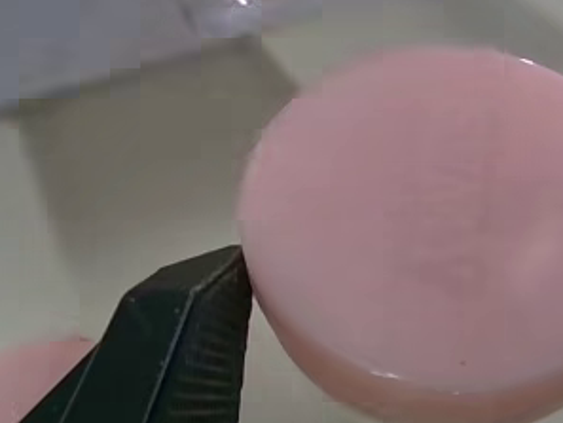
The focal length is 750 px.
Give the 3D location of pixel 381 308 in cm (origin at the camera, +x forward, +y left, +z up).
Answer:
(8.4, -1.1, -1.1)

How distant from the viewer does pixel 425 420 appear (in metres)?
0.081

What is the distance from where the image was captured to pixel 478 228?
88 mm

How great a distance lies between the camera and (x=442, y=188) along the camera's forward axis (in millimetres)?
93

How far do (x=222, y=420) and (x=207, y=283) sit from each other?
1.6 cm

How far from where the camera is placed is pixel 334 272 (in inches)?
3.44

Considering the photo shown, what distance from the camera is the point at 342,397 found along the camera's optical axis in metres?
0.086

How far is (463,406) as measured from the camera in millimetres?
78

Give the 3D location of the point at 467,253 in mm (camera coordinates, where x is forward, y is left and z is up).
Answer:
(87, -22, -5)

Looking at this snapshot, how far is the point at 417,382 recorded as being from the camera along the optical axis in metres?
0.078

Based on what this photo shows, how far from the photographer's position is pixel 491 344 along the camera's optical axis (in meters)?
0.079

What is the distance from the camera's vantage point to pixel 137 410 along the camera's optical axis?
6.6cm

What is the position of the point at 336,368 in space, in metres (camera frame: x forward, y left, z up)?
(0.082, -0.006, -0.017)
